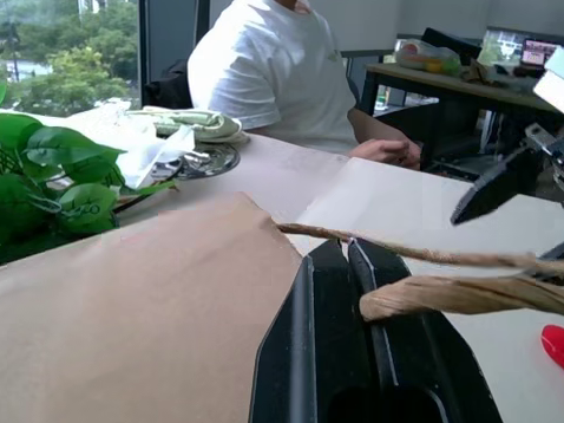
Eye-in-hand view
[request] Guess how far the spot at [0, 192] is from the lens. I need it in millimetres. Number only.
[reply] 345
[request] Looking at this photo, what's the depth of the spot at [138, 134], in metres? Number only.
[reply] 0.606
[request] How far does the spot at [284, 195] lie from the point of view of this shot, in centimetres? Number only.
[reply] 57.1
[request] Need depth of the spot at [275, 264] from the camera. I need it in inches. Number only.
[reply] 7.0
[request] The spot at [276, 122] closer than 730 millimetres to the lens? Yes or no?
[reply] no
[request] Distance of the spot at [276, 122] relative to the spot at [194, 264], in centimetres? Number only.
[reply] 75.3
